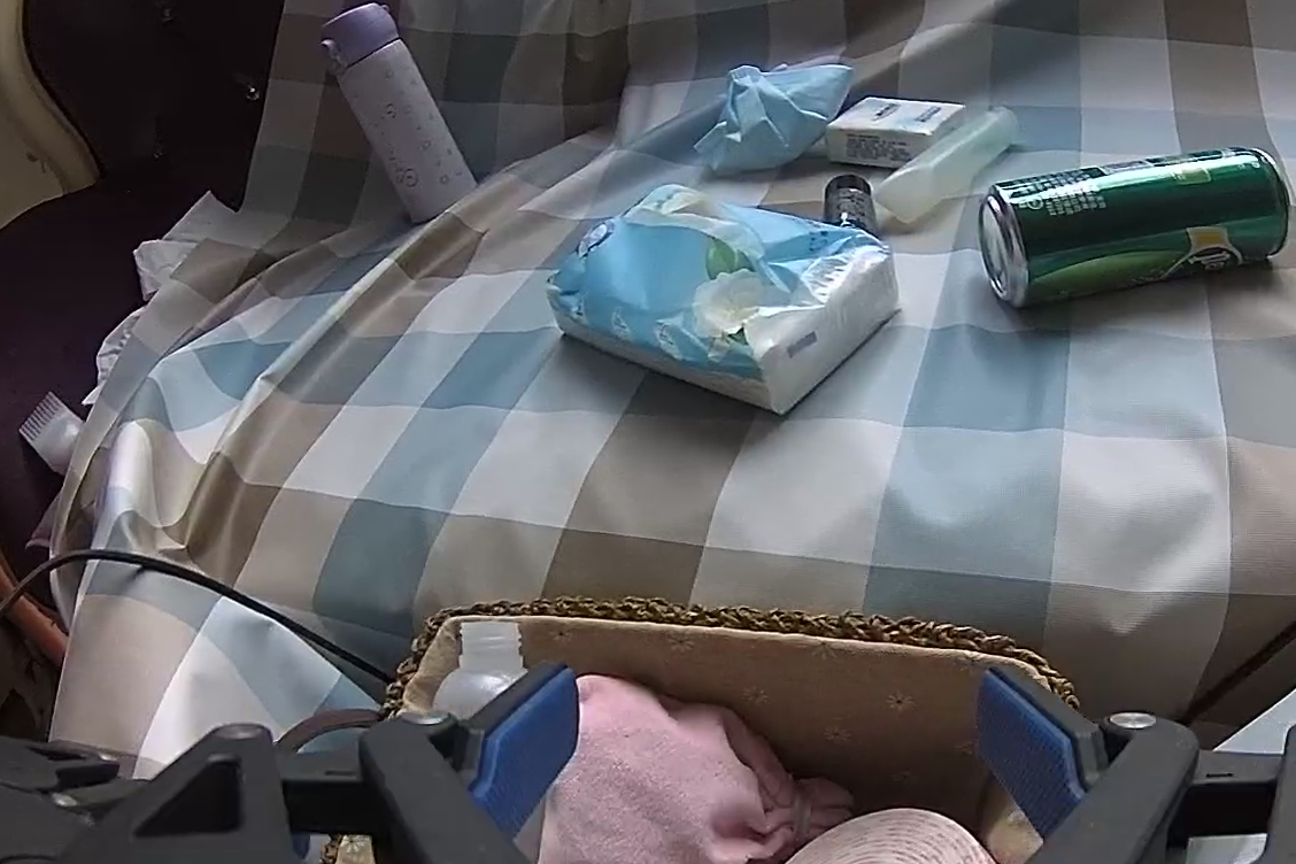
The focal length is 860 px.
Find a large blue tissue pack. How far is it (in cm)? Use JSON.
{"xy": [727, 297], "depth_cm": 34.0}
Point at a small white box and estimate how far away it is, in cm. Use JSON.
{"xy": [894, 125], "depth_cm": 47.4}
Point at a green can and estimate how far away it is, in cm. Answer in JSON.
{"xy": [1135, 223], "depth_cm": 32.9}
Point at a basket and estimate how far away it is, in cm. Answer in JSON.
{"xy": [762, 623], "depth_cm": 27.3}
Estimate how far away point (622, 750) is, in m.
0.26
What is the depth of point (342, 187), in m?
0.67
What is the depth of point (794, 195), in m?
0.49
